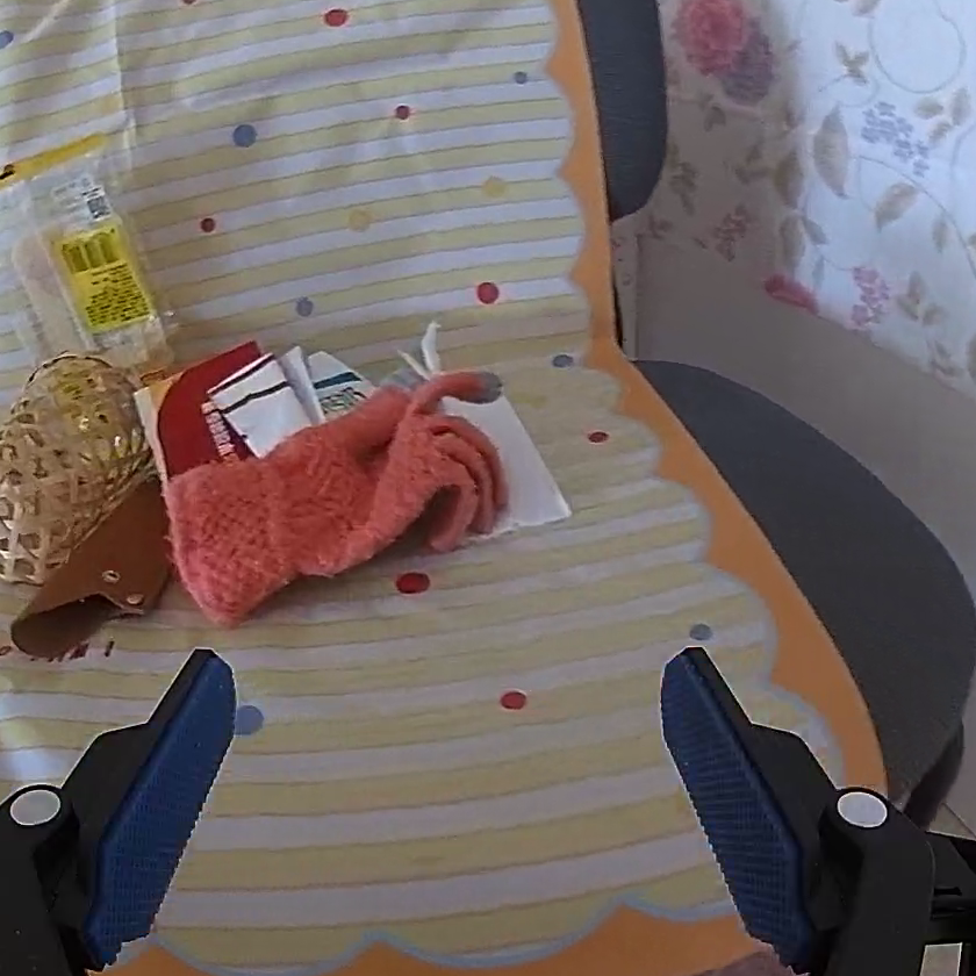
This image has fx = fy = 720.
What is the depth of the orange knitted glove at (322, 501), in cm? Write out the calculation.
Real size ≈ 14.9 cm
Opposite edges: (173, 553), (490, 444)
Size in the image = √((490 - 173)² + (553 - 444)²) = 335 px
Depth = focal length · real size / size in the image = 720 · 14.9 / 335 = 32.0 cm
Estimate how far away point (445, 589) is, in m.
0.31
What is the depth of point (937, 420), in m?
0.52
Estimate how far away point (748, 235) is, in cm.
66.8
